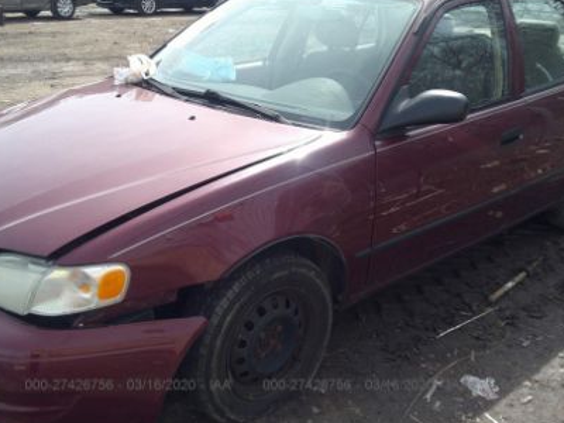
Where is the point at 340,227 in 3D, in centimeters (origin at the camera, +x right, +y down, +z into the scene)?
(23, 7, 258)

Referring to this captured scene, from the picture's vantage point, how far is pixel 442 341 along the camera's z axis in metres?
3.20

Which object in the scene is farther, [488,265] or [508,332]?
[488,265]

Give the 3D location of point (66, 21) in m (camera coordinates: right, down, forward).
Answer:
(-5.65, -4.98, 16.49)

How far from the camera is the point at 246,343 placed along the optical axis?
2.44m

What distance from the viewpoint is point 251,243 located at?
7.41 ft

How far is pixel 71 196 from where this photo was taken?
7.12 feet

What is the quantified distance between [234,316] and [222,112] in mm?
978

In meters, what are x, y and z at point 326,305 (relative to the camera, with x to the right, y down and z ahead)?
(0.18, 0.39, 2.66)

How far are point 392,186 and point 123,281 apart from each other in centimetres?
127

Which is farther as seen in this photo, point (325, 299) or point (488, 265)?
point (488, 265)

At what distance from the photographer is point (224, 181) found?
2265mm

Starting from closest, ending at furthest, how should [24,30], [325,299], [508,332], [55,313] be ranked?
[55,313], [325,299], [508,332], [24,30]

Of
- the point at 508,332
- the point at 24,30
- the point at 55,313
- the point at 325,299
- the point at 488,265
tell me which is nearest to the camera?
the point at 55,313

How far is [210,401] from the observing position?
234cm

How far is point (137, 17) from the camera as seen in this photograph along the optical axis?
18.2 m

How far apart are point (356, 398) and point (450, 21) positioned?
180 centimetres

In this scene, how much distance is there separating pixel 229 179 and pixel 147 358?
679 mm

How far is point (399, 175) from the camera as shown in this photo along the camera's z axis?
2762 millimetres

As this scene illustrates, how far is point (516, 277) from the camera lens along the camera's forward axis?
151 inches

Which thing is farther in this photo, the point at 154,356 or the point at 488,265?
the point at 488,265

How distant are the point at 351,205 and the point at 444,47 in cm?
99

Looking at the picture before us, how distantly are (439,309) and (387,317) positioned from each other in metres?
0.31
